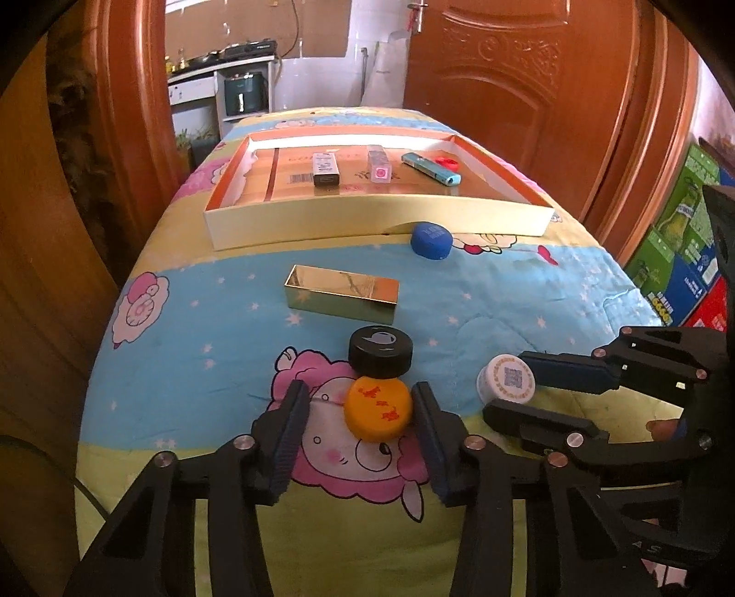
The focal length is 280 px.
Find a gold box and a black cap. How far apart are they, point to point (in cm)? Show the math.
Gold box: at (342, 296), depth ≈ 14.5 cm
Black cap: at (380, 352), depth ≈ 12.1 cm
Difference across the image ≈ 3.1 cm
Depth difference = 14.5 − 12.1 = 2.4 cm
Straight-line distance = √(difference across the image² + depth difference²) = √(3.1² + 2.4²) = 3.9 cm
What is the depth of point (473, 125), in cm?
70.6
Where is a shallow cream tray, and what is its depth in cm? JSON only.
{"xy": [368, 221], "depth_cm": 19.6}
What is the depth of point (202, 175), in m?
0.287
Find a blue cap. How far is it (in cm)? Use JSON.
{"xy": [431, 240], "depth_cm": 18.9}
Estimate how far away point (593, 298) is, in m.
0.187
